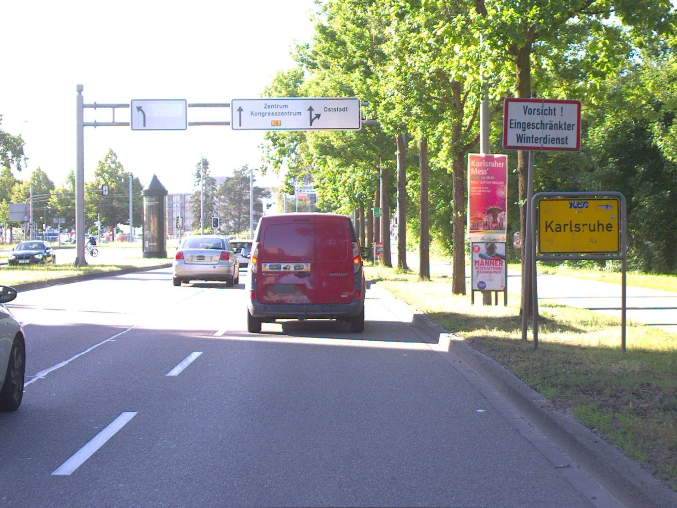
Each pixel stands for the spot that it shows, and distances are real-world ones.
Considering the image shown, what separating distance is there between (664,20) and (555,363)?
20.9 feet

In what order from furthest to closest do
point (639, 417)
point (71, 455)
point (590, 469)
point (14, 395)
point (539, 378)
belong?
point (539, 378)
point (14, 395)
point (639, 417)
point (71, 455)
point (590, 469)

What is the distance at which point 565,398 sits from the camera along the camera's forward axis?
11368mm

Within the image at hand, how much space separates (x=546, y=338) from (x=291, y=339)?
4.02 metres

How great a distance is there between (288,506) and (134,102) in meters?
49.0

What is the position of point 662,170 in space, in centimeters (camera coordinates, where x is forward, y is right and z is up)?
(5229, 1173, 298)

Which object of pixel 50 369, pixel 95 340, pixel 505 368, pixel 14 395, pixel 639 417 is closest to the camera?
pixel 639 417

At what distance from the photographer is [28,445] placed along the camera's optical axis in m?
10.1

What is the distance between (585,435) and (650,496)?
6.57 ft

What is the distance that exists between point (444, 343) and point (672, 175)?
34.5 m

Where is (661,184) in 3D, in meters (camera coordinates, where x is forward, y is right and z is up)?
(51.72, 11.58, 2.46)

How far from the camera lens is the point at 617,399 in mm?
11304

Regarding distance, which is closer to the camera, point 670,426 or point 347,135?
point 670,426

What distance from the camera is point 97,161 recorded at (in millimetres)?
55881

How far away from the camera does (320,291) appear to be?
20.4m

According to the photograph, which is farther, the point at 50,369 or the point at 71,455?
the point at 50,369

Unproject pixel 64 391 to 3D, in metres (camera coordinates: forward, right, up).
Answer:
(13.48, -2.55, -1.27)

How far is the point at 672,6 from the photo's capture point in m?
19.0

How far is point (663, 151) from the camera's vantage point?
52859 mm

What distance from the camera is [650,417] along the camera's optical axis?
1033cm

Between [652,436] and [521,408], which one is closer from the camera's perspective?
[652,436]

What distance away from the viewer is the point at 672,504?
729cm

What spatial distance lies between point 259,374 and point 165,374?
971mm
